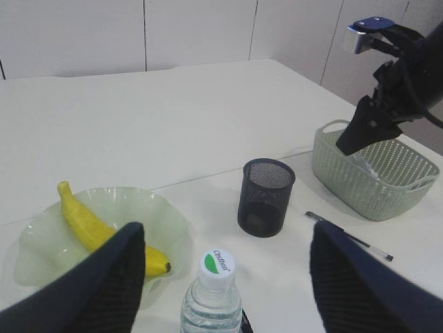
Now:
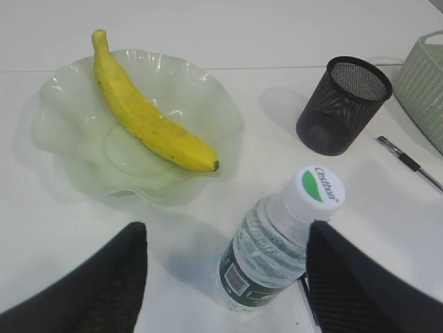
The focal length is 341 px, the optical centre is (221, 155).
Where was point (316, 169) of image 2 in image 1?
[214, 251]
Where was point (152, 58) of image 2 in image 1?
[108, 190]
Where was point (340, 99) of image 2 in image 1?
[260, 192]
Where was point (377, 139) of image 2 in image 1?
[306, 214]
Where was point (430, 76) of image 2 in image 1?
[331, 157]
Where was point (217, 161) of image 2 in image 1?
[168, 263]
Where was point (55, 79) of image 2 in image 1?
[30, 226]
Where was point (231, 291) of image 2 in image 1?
out of view
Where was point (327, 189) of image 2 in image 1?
[221, 264]
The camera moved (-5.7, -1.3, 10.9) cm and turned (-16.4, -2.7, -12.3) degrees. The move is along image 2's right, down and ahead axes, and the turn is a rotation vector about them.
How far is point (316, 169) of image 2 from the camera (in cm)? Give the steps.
Match in image 1: (214, 251)
Lens distortion: small
Corrected for the turn = (214, 251) rotated by (16.4, 2.7, 12.3) degrees = (221, 150)
Parallax in x = 221 - 316 = -95 px
Pixels from centre = 221 - 221 = 0 px
Depth = (focal length · move right - pixels from centre · move ahead) / parallax = (341 · (-5.7) - 0 · 10.9) / (-95) = (-1943.7 - 0) / (-95) = -1943.7 / (-95) = 20.5 cm
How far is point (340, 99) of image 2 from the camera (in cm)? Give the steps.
Match in image 1: (260, 192)
Lens distortion: small
Corrected for the turn = (260, 192) rotated by (16.4, 2.7, 12.3) degrees = (278, 104)
Parallax in x = 278 - 340 = -62 px
Pixels from centre = 278 - 221 = 57 px
Depth = (focal length · move right - pixels from centre · move ahead) / parallax = (341 · (-5.7) - 57 · 10.9) / (-62) = (-1943.7 - 621.3) / (-62) = -2565 / (-62) = 41.4 cm
